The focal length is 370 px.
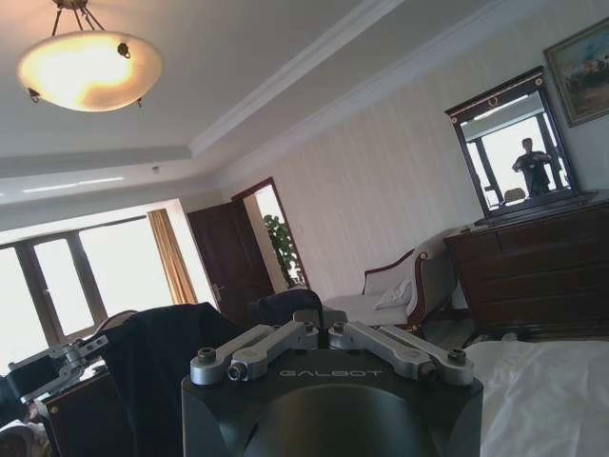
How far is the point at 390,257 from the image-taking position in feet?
12.90

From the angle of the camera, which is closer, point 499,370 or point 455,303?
point 499,370

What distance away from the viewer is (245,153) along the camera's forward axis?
4808 millimetres

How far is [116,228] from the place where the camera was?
5.14 m

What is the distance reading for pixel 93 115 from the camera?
8.727ft

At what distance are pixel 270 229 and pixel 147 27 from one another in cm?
374.2

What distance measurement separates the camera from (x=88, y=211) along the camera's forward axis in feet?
13.64

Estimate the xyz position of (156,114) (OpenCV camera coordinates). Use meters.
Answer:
(-1.169, -0.960, 3.022)

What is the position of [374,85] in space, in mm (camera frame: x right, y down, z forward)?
(728, -1435, 3614)

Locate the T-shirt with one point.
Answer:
(163,372)

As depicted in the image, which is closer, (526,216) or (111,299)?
(526,216)

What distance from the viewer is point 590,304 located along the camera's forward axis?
246.6cm

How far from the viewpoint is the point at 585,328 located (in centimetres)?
251.4

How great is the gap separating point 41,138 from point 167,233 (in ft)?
8.53

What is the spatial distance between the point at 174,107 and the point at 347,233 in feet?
7.34

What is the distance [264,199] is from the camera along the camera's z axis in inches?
208.58

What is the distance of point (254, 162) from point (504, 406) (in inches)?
168.17

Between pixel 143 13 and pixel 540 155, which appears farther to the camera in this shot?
pixel 540 155
